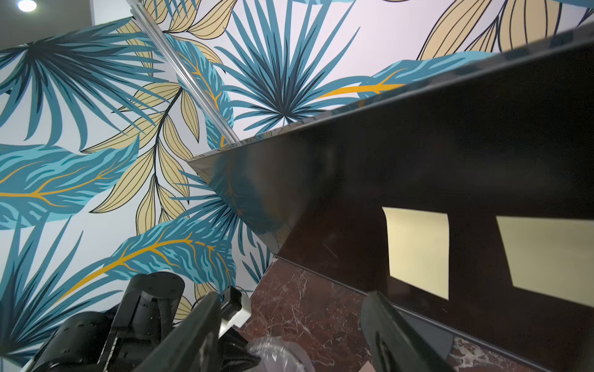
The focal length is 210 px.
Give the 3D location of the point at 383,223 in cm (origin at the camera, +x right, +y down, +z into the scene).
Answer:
(9.6, 3.9, 22.0)

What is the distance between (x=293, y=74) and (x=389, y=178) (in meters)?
0.473

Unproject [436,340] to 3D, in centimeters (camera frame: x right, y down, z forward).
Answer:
(30.2, 30.6, 43.3)

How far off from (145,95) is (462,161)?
2.715 ft

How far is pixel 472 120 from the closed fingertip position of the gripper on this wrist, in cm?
12.7

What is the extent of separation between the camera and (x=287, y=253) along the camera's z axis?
531 millimetres

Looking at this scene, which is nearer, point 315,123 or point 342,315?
point 315,123

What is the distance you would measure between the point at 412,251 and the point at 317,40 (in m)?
0.459

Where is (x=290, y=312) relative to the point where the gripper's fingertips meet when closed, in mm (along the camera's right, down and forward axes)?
(-7, 342, 581)

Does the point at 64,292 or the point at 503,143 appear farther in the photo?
the point at 64,292

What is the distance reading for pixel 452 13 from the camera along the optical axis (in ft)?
1.107

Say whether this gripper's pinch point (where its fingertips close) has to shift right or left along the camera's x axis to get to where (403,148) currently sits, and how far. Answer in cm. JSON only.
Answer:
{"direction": "right", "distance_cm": 7.8}

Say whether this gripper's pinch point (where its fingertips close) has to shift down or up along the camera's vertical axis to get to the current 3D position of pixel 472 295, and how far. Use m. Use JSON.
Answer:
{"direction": "down", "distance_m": 0.060}

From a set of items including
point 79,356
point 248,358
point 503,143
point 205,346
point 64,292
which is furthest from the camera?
point 64,292

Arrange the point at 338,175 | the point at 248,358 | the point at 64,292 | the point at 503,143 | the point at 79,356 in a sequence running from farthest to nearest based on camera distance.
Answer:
the point at 64,292 > the point at 248,358 > the point at 79,356 > the point at 338,175 > the point at 503,143

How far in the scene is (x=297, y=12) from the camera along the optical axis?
459 mm

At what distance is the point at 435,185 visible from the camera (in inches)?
6.00

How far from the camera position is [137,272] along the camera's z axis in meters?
0.624

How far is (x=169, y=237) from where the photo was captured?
68.9 centimetres

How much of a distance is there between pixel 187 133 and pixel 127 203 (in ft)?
0.927

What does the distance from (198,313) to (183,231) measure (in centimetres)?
73.5

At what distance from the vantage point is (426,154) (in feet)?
0.457

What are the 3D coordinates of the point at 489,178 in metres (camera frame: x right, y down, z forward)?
(0.122, -0.003, 0.127)

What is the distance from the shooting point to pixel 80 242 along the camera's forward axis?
1.784 ft

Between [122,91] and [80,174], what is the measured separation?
0.250 m

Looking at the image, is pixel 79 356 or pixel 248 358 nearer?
pixel 79 356

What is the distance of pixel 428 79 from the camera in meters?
0.116
